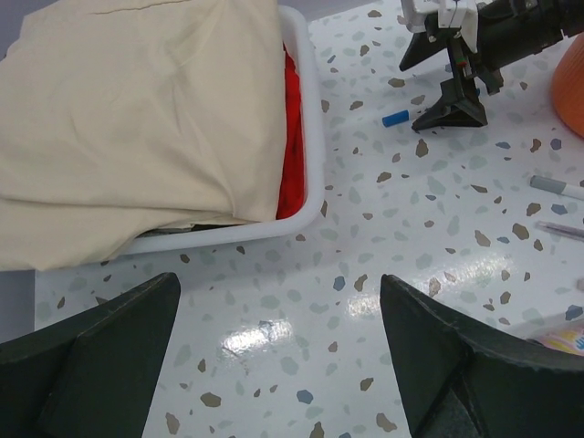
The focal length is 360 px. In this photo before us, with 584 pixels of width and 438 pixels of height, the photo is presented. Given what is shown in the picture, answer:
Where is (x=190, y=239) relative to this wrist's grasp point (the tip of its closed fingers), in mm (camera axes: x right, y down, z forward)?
(-81, -10, 148)

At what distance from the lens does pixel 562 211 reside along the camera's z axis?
373 mm

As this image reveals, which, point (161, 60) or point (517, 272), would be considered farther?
point (517, 272)

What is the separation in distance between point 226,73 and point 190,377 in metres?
0.295

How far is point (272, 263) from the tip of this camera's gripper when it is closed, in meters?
0.243

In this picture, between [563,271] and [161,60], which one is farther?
[563,271]

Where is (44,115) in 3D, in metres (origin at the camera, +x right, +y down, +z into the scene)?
(-0.211, -0.089, 0.292)

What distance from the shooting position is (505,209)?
1.248 ft

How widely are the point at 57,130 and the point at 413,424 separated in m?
0.323

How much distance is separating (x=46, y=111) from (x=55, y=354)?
0.978 feet

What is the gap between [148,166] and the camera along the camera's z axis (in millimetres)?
287

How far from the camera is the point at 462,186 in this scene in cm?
39.6

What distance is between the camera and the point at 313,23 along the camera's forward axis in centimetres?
51.3

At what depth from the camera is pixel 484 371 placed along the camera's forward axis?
0.067 m

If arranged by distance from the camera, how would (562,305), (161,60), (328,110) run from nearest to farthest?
(161,60)
(562,305)
(328,110)

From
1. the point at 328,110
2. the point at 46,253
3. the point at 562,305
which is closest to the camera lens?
the point at 46,253

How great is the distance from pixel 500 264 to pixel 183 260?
1.113 ft

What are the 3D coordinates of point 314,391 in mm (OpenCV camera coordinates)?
(16, 163, 339)

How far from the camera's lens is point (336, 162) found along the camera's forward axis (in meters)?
0.425

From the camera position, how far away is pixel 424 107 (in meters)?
0.439

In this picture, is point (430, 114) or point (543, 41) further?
point (430, 114)

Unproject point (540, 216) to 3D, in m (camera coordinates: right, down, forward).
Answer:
(0.257, -0.006, 0.373)

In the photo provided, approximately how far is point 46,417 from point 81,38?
1.196 ft

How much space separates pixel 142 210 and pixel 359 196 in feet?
0.756

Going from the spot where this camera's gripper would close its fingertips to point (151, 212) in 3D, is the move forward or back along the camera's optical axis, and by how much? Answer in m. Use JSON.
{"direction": "forward", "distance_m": 0.140}

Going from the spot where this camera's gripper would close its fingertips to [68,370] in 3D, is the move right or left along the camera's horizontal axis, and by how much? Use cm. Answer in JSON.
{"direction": "left", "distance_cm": 4.1}

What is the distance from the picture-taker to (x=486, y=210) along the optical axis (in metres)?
0.383
